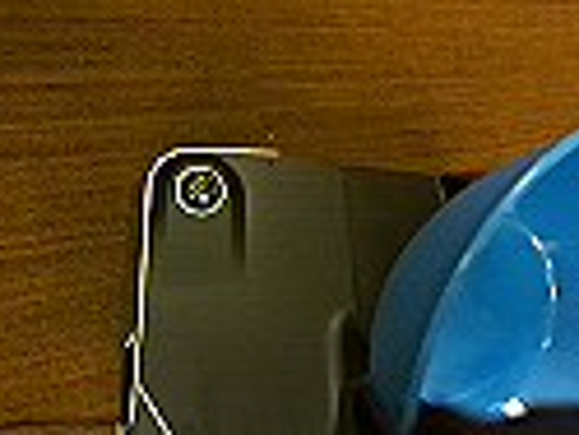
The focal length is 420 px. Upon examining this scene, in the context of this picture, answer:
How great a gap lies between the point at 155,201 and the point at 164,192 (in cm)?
1.6

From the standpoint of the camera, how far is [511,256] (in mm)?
170

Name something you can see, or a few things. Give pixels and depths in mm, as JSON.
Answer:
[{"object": "blue bowl", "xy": [572, 279], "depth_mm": 172}]

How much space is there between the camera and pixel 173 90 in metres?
0.66

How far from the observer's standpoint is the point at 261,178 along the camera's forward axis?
544mm

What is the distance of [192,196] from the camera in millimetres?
497

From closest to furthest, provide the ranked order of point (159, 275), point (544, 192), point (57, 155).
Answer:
1. point (544, 192)
2. point (159, 275)
3. point (57, 155)

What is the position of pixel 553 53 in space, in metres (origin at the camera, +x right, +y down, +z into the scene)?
(0.592, -0.370, 0.926)

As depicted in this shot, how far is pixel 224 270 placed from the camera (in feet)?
1.52

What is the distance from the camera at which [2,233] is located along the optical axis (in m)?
0.59

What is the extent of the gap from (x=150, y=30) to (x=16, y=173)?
35.8 centimetres

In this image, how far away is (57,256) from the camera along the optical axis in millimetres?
526

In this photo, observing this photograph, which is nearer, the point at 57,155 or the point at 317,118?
the point at 57,155

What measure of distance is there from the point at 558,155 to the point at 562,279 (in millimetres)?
87

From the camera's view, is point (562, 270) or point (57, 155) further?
point (57, 155)

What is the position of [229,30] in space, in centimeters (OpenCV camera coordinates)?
(-11.1, -34.7, 77.9)

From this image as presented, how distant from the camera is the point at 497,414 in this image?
172 millimetres

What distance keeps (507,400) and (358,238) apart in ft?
1.33
